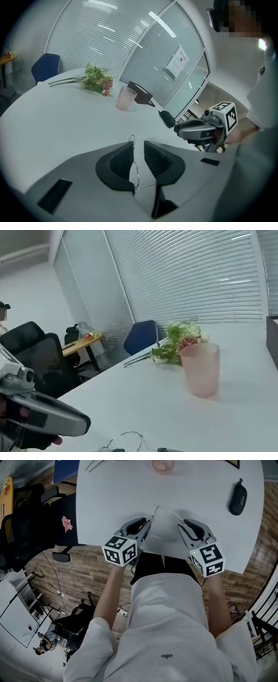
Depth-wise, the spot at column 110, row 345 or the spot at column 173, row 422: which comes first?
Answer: the spot at column 173, row 422
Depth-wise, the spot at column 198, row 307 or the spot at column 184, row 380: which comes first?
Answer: the spot at column 184, row 380
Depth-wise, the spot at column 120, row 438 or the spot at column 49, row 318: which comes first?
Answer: the spot at column 120, row 438
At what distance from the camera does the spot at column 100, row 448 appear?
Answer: About 0.221 metres.
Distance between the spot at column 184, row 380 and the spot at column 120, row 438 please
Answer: roughly 0.215 metres
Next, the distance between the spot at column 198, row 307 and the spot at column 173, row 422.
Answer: About 0.809 metres.
